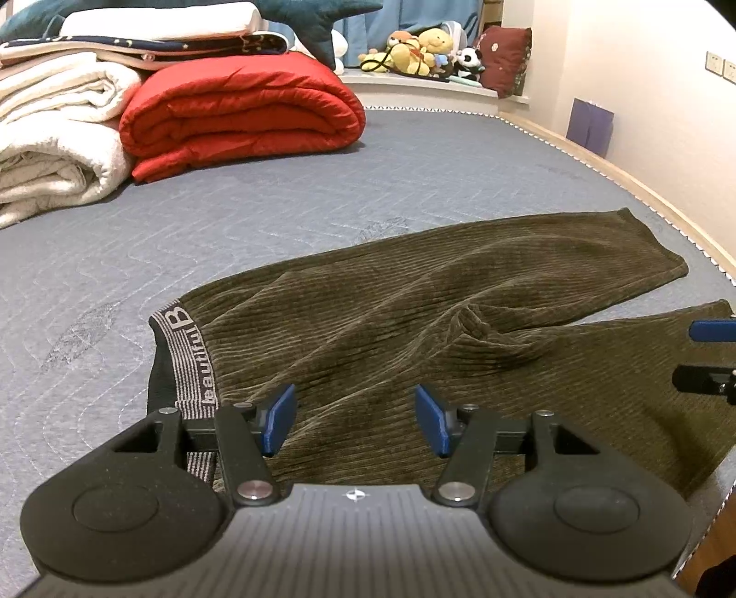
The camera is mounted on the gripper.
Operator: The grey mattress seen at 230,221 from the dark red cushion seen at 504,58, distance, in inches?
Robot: 56.2
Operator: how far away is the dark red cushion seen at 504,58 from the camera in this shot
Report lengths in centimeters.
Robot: 112.0
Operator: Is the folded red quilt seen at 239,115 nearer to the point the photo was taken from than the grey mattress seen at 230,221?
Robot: no
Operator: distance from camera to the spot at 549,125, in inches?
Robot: 53.4
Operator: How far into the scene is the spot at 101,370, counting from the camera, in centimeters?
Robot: 28.0
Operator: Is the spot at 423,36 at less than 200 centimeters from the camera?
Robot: yes
